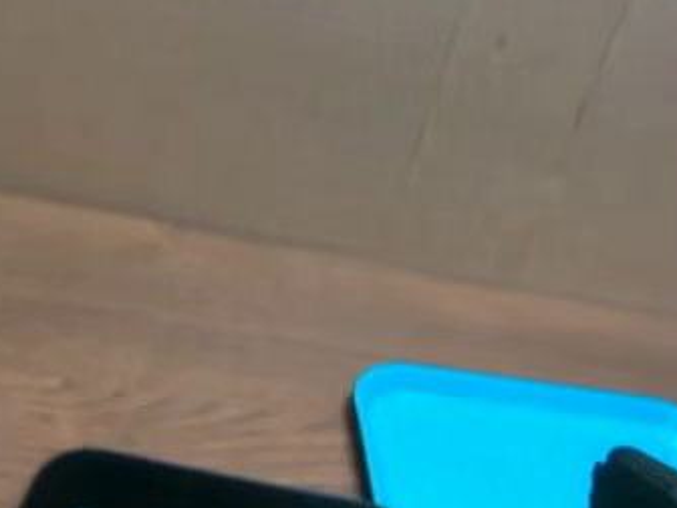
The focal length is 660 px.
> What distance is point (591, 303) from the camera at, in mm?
735 mm, roughly.
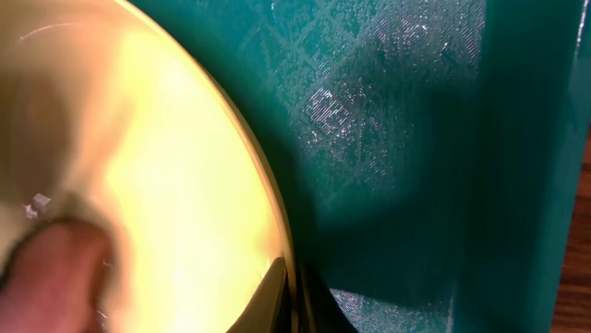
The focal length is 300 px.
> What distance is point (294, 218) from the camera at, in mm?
97 mm, roughly.
